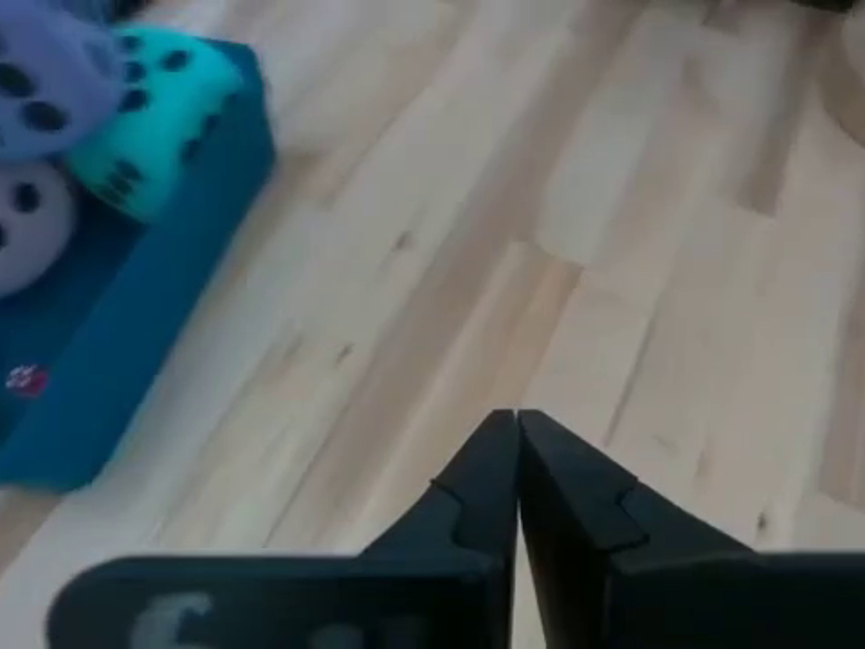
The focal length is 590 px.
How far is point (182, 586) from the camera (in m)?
0.035
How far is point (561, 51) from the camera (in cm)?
40.9
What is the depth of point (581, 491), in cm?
7.3
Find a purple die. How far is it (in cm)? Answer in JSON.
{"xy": [4, 71], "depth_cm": 22.6}
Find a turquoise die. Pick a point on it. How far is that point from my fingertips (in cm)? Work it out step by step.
Where the fingertips would meet: at (521, 432), depth ≈ 11.0 cm
Turquoise die: at (128, 161), depth ≈ 28.7 cm
Forward = object depth − fingertip depth = 28.7 − 11.0 = 17.7 cm
Right of the fingertips ≈ -17.7 cm
Down from the fingertips ≈ -10.3 cm
Straight-line distance = √(forward² + right² + down²) = √(17.7² + (-17.7)² + (-10.3)²) = 27.1 cm
